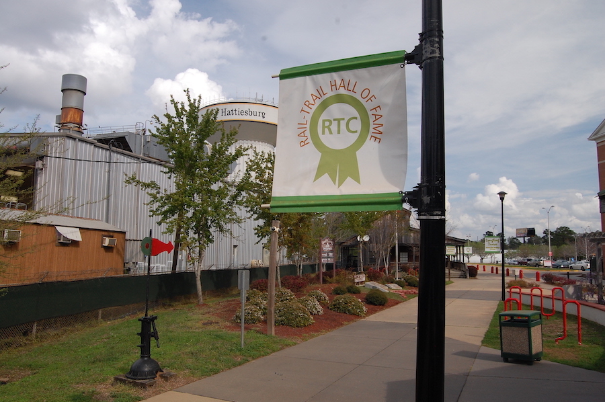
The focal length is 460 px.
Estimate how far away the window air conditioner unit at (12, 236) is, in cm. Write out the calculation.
Opposite edges: (3, 235), (20, 235)
Real span: about 33.0 cm
Span in pixels = 20 - 3 = 17 px
Distance from the camera = focal length * real span / span in pixels = 460 * 33.0 / 17 = 892.9 cm
